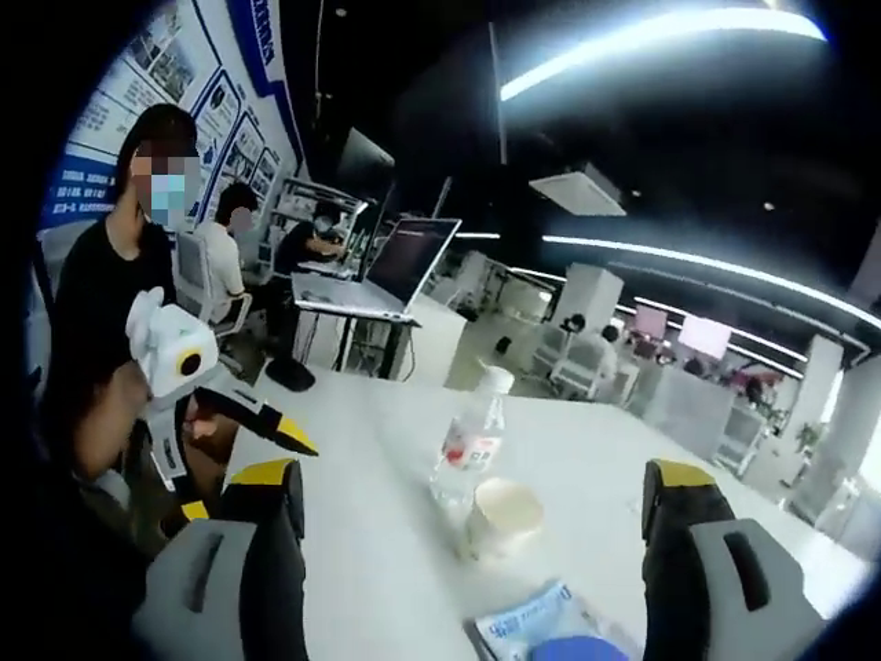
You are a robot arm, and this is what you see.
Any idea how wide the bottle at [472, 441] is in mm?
I'd put it at 56 millimetres.
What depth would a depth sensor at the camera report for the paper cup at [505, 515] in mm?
214 millimetres, roughly.
